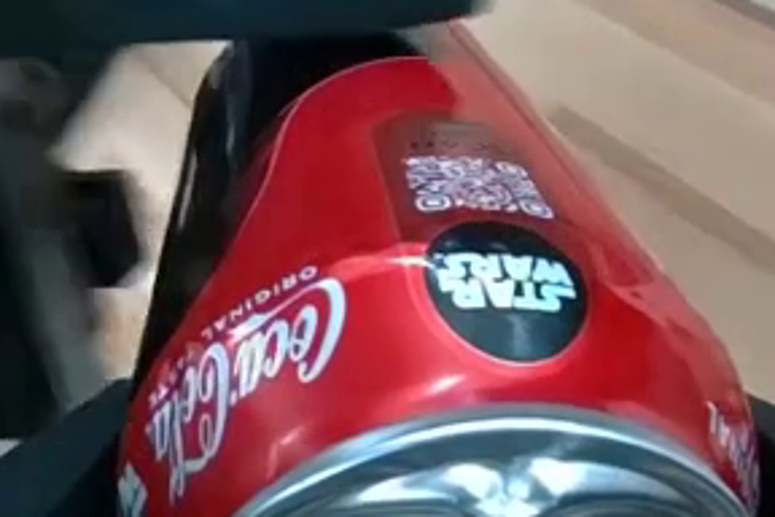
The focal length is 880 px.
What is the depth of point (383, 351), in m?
0.065
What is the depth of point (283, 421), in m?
0.065
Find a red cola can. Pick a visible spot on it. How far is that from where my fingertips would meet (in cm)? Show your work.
Where the fingertips would meet: pixel (443, 427), depth ≈ 10.9 cm
Red cola can: pixel (437, 467), depth ≈ 6.3 cm
Forward = object depth - fingertip depth = 6.3 - 10.9 = -4.6 cm
Right of the fingertips ≈ -0.5 cm
Down from the fingertips ≈ -0.5 cm
Distance = √(forward² + right² + down²) = √((-4.6)² + (-0.5)² + (-0.5)²) = 4.7 cm
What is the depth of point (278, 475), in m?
0.063
